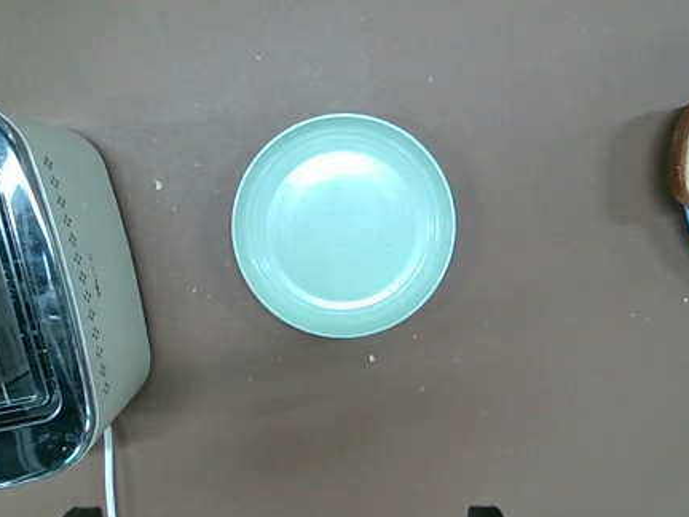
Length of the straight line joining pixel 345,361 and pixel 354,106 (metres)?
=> 0.237 m
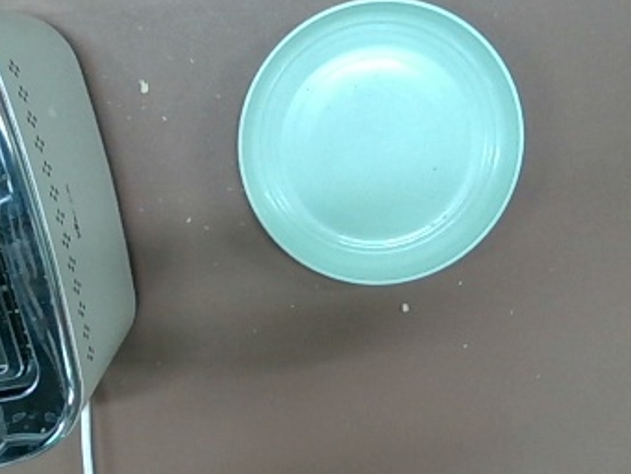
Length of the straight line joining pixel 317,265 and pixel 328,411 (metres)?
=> 0.130 m
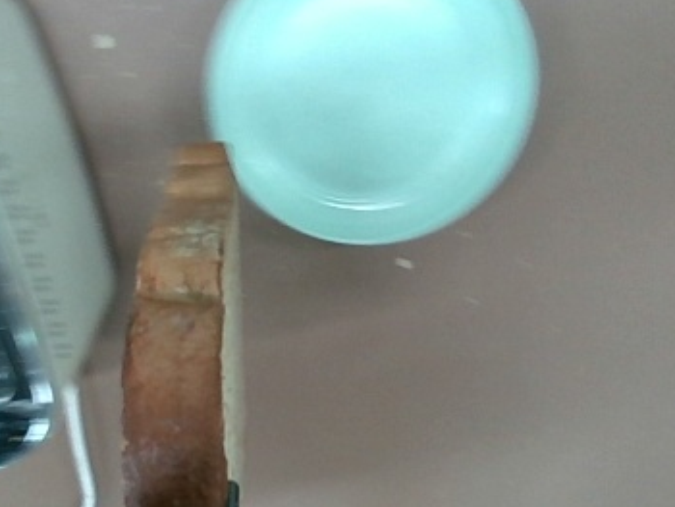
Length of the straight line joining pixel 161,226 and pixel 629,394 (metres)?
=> 0.521 m
